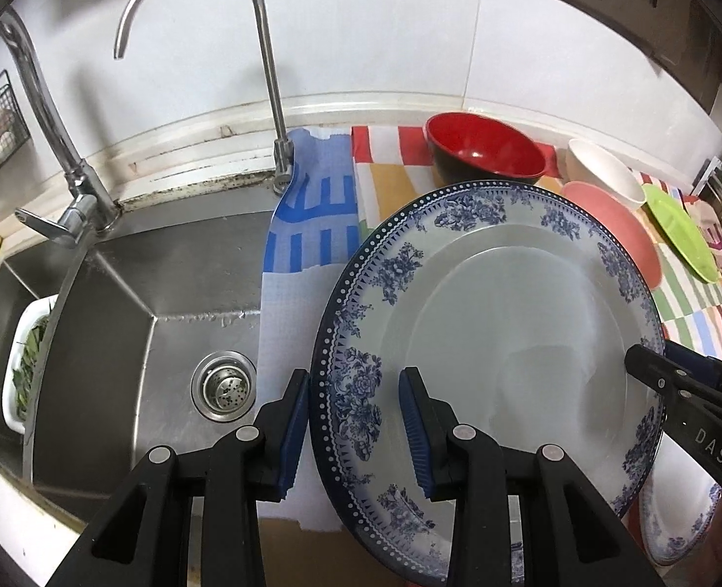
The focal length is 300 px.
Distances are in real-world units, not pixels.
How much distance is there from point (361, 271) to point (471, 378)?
0.068 meters

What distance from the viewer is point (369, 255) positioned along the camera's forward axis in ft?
0.429

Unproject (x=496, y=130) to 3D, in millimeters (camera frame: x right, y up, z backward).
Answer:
(141, 170, -260)

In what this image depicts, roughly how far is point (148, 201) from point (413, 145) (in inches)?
13.08

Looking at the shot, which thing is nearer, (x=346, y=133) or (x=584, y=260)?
(x=584, y=260)

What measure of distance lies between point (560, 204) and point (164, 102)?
1.373ft

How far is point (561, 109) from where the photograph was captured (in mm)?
300

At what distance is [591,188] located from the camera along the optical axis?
220 millimetres

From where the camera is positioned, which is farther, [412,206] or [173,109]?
[173,109]

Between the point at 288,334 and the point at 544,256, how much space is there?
0.563 ft

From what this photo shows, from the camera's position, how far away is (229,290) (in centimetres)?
38.7

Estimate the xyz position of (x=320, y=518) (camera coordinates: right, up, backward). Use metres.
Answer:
(-0.022, -0.126, -0.134)

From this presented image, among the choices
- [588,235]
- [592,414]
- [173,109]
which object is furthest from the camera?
[173,109]

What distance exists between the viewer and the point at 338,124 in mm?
316

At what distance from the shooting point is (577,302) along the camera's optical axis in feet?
0.464

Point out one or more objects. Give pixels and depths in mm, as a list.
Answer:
- large blue-and-white floral plate (506, 320): 139 mm
- steel sink (137, 310): 378 mm
- blue cloth (310, 201): 273 mm

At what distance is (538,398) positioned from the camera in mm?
125

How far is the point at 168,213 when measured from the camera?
0.293m
